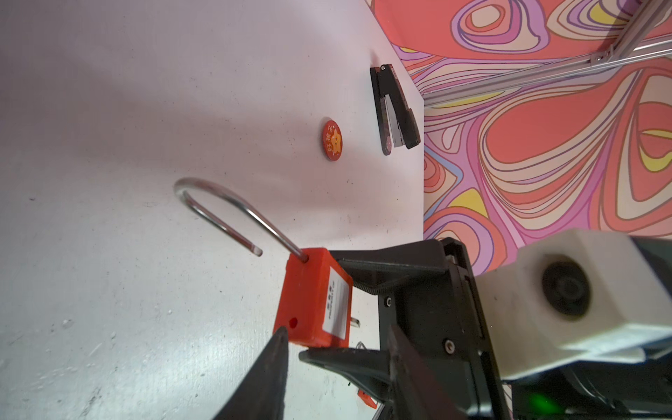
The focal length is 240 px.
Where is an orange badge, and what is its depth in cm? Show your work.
Position in the image: (333, 140)
Opposite edges: (331, 120), (331, 160)
Span in the image = 160 - 120 = 40 px
Actual span ≈ 5.0 cm
Distance = focal length · actual span / span in the image = 240 · 5.0 / 40 = 30.0 cm
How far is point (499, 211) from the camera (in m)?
0.705
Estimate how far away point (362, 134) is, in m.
0.400
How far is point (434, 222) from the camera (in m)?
0.804
